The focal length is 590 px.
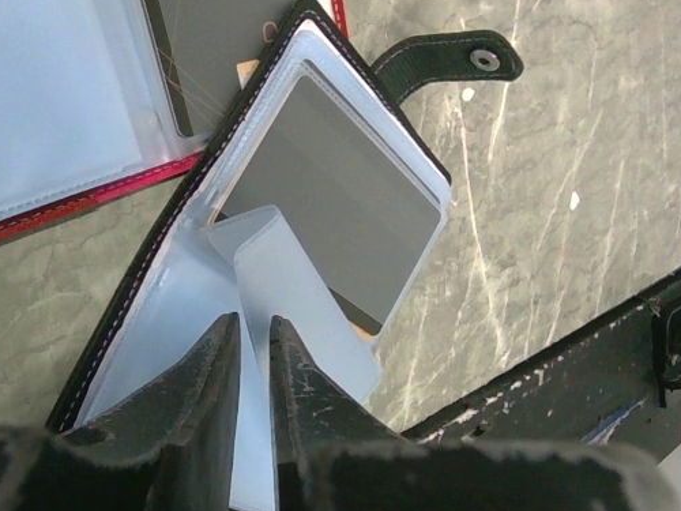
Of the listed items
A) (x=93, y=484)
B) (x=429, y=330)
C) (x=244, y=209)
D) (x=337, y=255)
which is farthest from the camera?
(x=429, y=330)

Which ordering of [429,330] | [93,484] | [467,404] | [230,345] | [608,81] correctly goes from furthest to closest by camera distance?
[608,81]
[467,404]
[429,330]
[230,345]
[93,484]

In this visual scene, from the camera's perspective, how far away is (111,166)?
0.481 feet

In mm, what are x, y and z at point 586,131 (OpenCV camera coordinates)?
(131, -66, 330)

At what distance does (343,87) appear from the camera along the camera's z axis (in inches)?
7.42

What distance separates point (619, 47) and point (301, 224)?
25.4 cm

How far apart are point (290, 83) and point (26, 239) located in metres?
0.086

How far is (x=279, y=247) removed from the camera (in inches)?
6.34

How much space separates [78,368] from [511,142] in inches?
8.46

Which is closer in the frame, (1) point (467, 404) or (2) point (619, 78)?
(1) point (467, 404)

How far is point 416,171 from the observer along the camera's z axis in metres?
0.217

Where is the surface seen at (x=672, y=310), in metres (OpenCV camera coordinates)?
(0.219, 0.036, 0.413)

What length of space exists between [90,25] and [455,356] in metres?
0.200

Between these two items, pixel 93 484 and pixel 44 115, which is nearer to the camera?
pixel 93 484

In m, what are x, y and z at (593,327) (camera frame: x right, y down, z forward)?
(0.150, 0.043, 0.367)

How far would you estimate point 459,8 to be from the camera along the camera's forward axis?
0.248 m

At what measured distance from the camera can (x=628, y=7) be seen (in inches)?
13.74

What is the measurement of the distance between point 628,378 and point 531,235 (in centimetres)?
15.5

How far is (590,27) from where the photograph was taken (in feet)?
1.056

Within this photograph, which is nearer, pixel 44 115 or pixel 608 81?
pixel 44 115

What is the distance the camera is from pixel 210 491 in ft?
0.296

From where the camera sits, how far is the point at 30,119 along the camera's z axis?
132 mm

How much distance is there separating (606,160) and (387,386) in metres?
0.201
